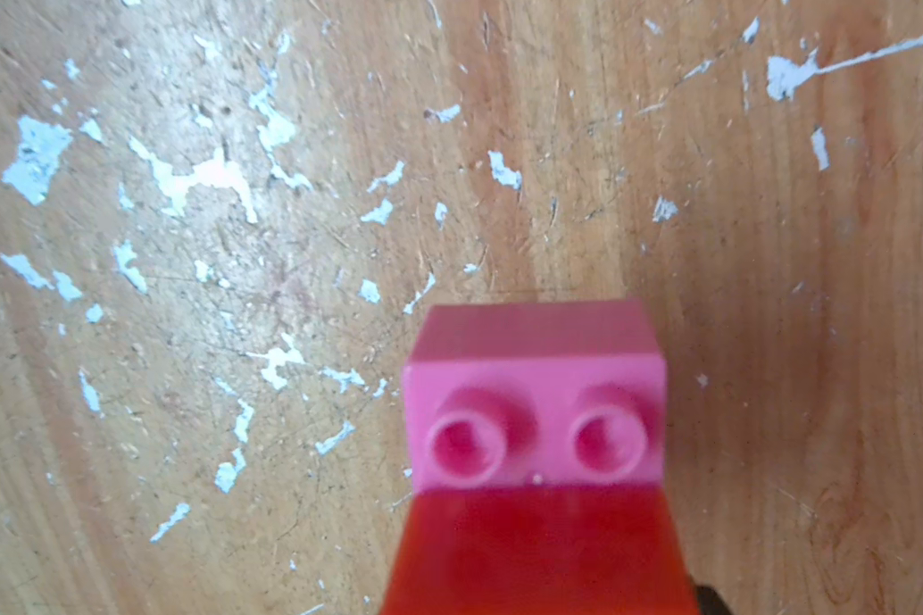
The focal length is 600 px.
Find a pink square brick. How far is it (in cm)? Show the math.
Pixel: (529, 381)
Opposite edges: (404, 398), (665, 391)
Apparent size = √((665 - 404)² + (398 - 391)²) = 261 px
Actual size ≈ 3.2 cm
Depth = focal length · actual size / apparent size = 600 · 3.2 / 261 = 7.4 cm
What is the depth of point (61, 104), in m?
0.154
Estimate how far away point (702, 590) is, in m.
0.092
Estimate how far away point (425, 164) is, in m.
0.159
